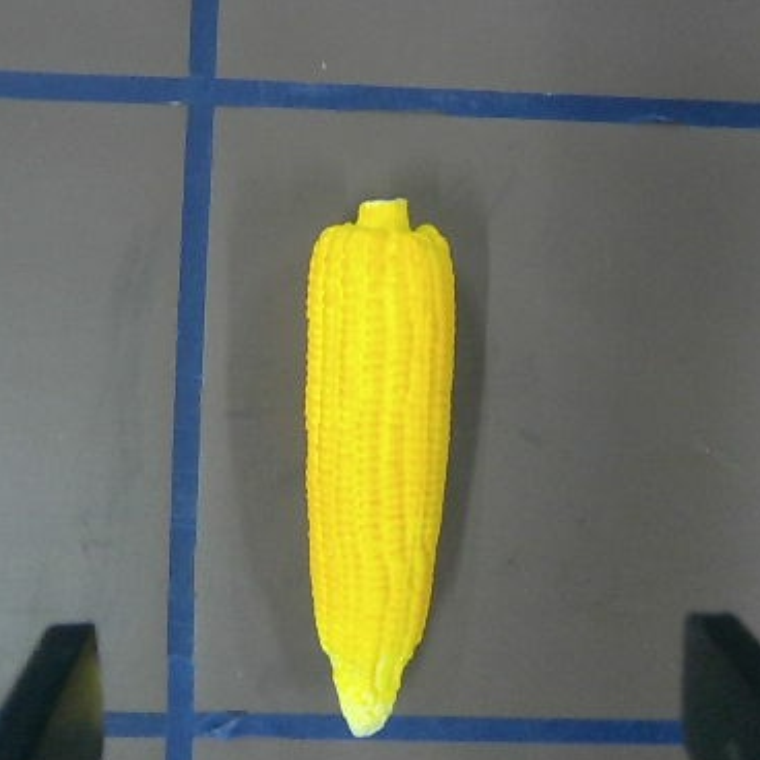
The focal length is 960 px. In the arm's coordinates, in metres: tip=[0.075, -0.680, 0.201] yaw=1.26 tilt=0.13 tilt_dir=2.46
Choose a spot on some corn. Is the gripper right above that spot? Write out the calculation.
Corn: pixel (381, 302)
Going straight down, the gripper lands at: (332, 476)
Gap right in the image ≈ 0.017 m
Gap up in the image ≈ 0.058 m
Image right, in the arm's axes = (cos(yaw), sin(yaw)) = (cos(1.26), sin(1.26)) = (0.306, 0.952)
Image up, in the arm's axes = (-sin(yaw), cos(yaw)) = (-0.952, 0.306)
Move = gap right × image right + gap up × image up = 0.017 × (0.306, 0.952) + 0.058 × (-0.952, 0.306) = (-0.050, 0.034) m
New position = tip + move = (0.075, -0.680) + (-0.050, 0.034) = (0.025, -0.646) m
Length of the move = √((-0.050)² + 0.034²) = 0.060 m
Lined up (within 0.02 m)? 0.060 ≥ 0.02, so no
